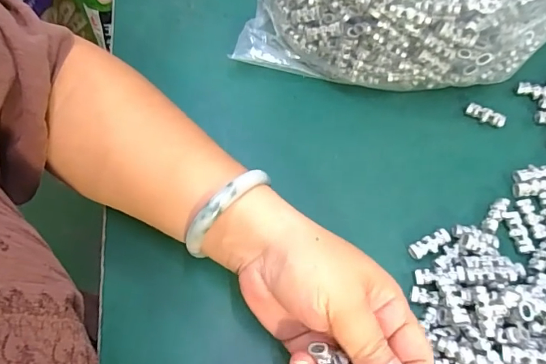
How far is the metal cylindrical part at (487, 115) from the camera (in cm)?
36.7
